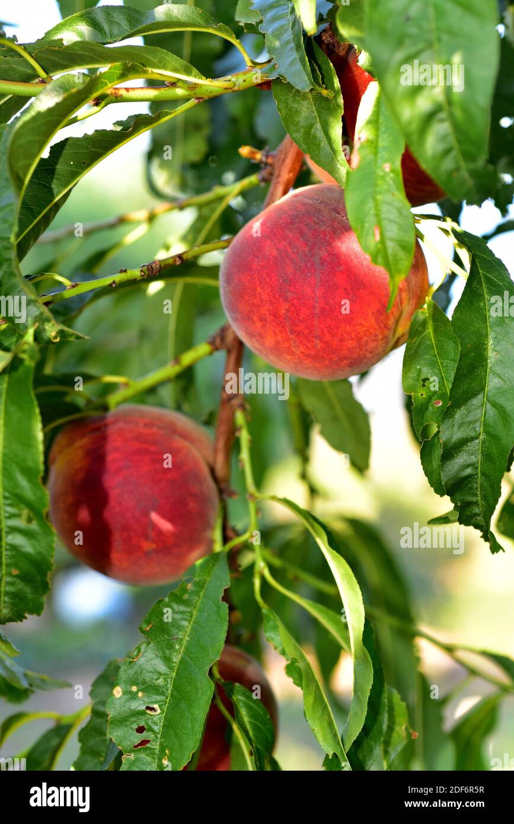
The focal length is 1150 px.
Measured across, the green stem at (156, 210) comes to 0.005 meters.
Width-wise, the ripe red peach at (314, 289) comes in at 0.068 meters.
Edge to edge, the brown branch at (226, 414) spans 0.006 meters.
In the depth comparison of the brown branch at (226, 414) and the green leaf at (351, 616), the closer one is the green leaf.
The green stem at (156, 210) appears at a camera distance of 0.553 meters.
